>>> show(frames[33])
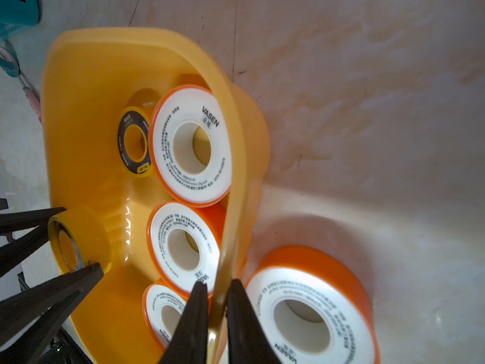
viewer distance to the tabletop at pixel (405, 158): 11 cm
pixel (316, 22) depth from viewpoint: 11 cm
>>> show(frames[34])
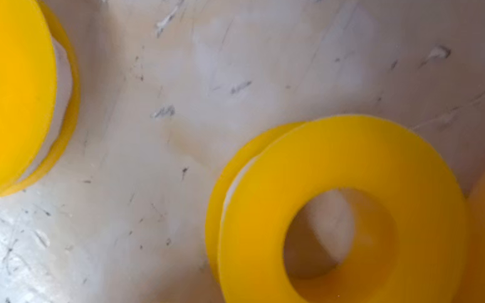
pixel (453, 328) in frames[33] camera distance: 11 cm
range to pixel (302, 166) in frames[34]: 10 cm
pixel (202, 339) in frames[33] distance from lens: 6 cm
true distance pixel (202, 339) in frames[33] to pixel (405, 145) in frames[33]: 12 cm
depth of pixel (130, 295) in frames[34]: 12 cm
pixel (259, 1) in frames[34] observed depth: 12 cm
